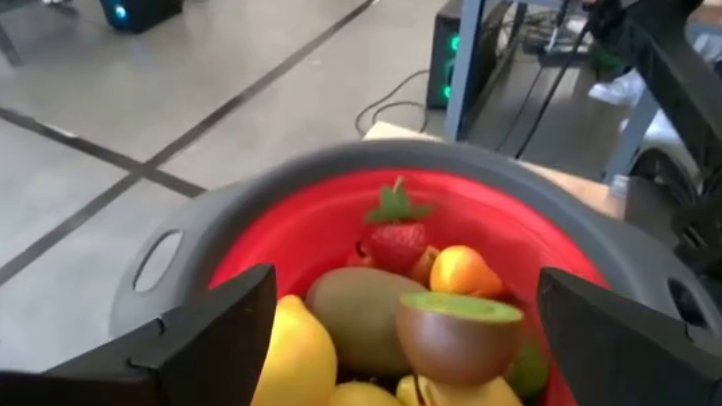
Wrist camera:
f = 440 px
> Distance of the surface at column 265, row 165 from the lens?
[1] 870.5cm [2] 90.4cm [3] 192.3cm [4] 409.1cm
3
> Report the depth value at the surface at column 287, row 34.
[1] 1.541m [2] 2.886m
2
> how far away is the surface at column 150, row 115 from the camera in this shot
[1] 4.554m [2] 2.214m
2
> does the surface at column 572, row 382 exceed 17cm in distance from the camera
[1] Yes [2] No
2
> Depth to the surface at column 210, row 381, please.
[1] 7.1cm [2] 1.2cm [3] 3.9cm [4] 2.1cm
1
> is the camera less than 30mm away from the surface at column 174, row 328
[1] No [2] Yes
1
